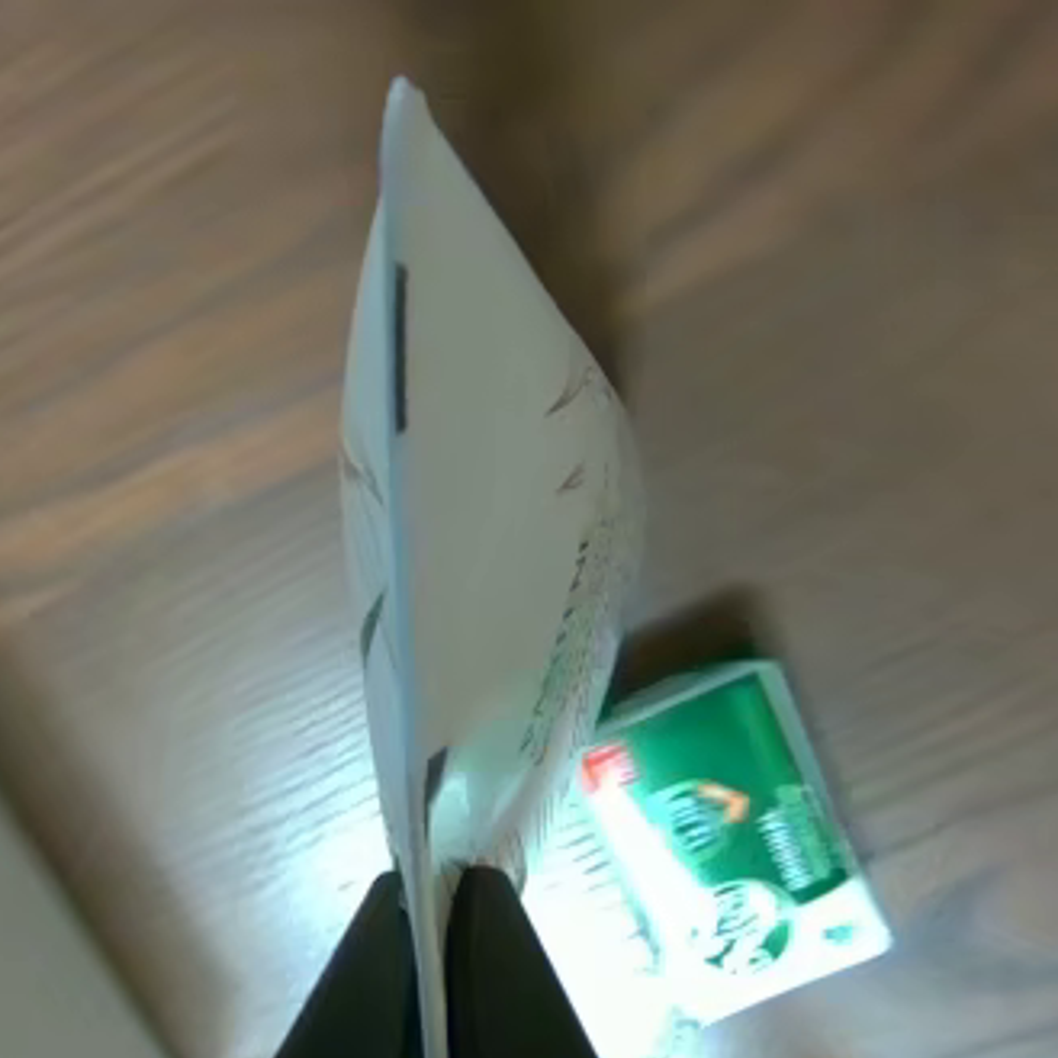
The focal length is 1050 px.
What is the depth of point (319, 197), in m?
0.253
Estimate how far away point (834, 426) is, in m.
0.260
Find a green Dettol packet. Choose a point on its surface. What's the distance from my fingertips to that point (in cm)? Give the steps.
Where the fingertips would meet: at (428, 958), depth ≈ 9.5 cm
Green Dettol packet: at (702, 770), depth ≈ 25.3 cm
Forward = object depth - fingertip depth = 25.3 - 9.5 = 15.8 cm
Right of the fingertips ≈ 6.6 cm
Down from the fingertips ≈ 1.3 cm
Distance = √(forward² + right² + down²) = √(15.8² + 6.6² + 1.3²) = 17.2 cm
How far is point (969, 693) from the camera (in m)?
0.274
